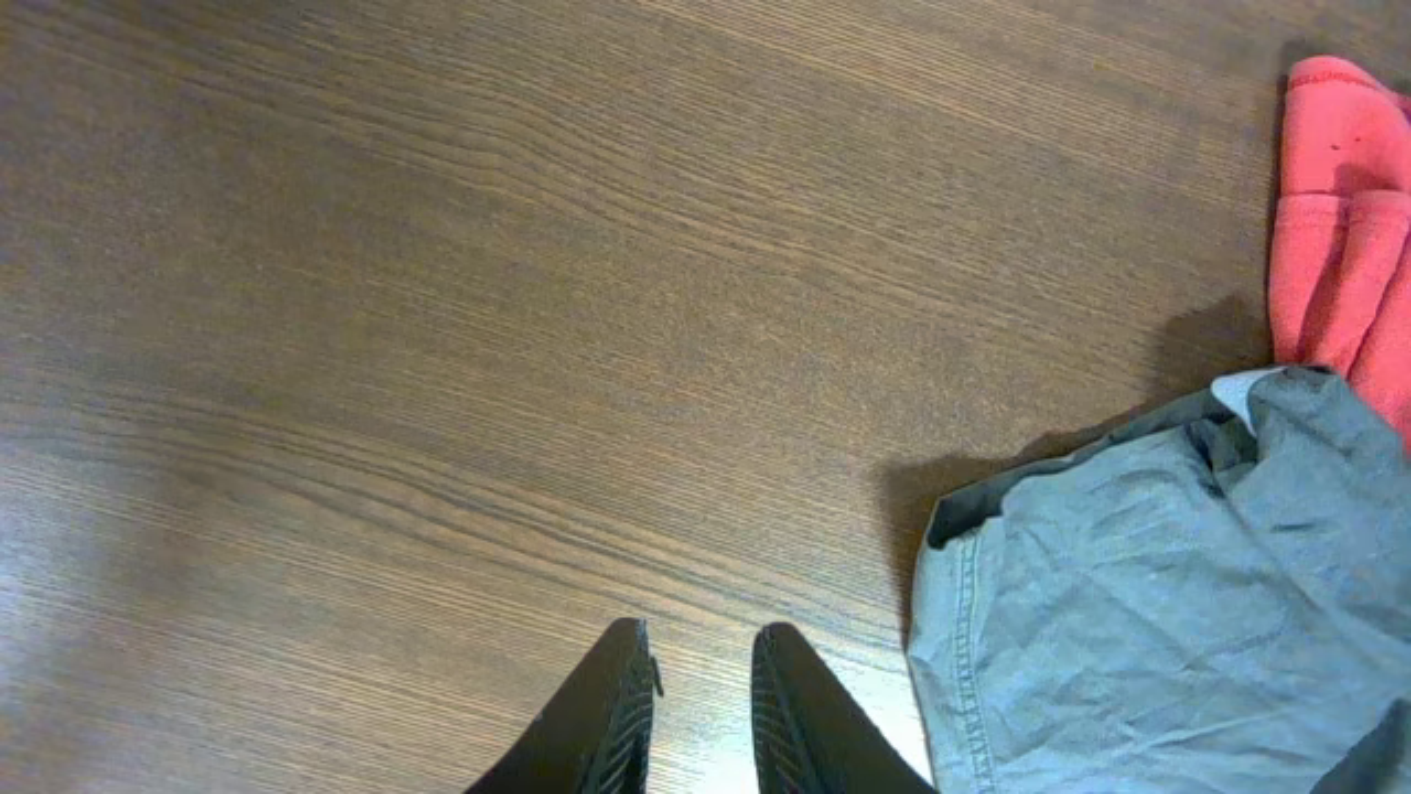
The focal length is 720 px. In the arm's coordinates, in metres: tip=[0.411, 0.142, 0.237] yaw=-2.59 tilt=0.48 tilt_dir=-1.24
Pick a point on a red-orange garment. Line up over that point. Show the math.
Red-orange garment: at (1339, 265)
Going straight down, the gripper lands at: (643, 487)
Gap right in the image: about 0.351 m
Gap up in the image: about 0.112 m
Image right, in the arm's axes = (cos(yaw), sin(yaw)) = (cos(-2.59), sin(-2.59)) = (-0.852, -0.524)
Image up, in the arm's axes = (-sin(yaw), cos(yaw)) = (0.524, -0.852)
Move = gap right * image right + gap up * image up = 0.351 * (-0.852, -0.524) + 0.112 * (0.524, -0.852) = (-0.240, -0.279) m
Target = tip + move = (0.411, 0.142) + (-0.240, -0.279) = (0.171, -0.137) m
Length of the move = sqrt((-0.240)^2 + (-0.279)^2) = 0.368 m
Lined up before moving (within 0.02 m)? 0.368 >= 0.02, so no
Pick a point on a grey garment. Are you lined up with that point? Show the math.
Grey garment: at (1158, 649)
Going straight down, the gripper lands at: (643, 487)
Gap right in the image: about 0.260 m
Gap up in the image: about -0.083 m
Image right, in the arm's axes = (cos(yaw), sin(yaw)) = (cos(-2.59), sin(-2.59)) = (-0.852, -0.524)
Image up, in the arm's axes = (-sin(yaw), cos(yaw)) = (0.524, -0.852)
Move = gap right * image right + gap up * image up = 0.260 * (-0.852, -0.524) + (-0.083) * (0.524, -0.852) = (-0.265, -0.066) m
Target = tip + move = (0.411, 0.142) + (-0.265, -0.066) = (0.146, 0.076) m
Length of the move = sqrt((-0.265)^2 + (-0.066)^2) = 0.273 m
Lined up (within 0.02 m)? 0.273 >= 0.02, so no
